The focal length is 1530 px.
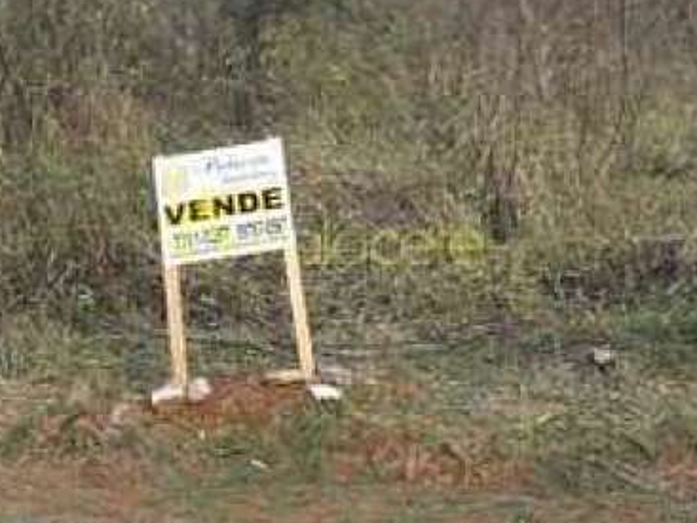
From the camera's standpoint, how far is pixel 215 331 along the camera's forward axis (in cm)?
607

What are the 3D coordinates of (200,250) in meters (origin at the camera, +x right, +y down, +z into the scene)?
(-0.54, -0.04, 5.53)

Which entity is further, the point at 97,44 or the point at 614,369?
the point at 97,44

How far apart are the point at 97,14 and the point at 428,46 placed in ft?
5.40

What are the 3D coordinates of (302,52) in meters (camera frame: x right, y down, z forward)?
(-0.27, -1.22, 8.92)

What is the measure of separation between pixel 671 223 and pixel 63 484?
3.06 metres

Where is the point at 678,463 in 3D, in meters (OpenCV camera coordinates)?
(1.05, 0.64, 4.90)

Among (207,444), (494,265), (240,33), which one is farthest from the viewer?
(240,33)

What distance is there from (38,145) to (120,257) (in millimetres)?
872

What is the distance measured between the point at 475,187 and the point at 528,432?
2182 mm

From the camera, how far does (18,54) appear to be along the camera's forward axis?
7.21 m

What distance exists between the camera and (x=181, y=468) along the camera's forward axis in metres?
4.98

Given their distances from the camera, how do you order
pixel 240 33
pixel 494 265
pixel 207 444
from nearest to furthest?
pixel 207 444
pixel 494 265
pixel 240 33

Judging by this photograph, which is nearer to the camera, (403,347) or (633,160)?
(403,347)

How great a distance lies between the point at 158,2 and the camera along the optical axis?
7.89 m

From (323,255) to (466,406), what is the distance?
1.63 metres

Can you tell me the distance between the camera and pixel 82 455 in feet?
16.8

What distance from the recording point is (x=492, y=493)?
15.6 feet

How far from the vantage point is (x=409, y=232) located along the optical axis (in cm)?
688

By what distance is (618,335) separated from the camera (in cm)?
579

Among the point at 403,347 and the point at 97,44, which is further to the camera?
the point at 97,44

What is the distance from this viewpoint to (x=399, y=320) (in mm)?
6147

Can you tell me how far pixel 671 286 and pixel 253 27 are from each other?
13.0ft
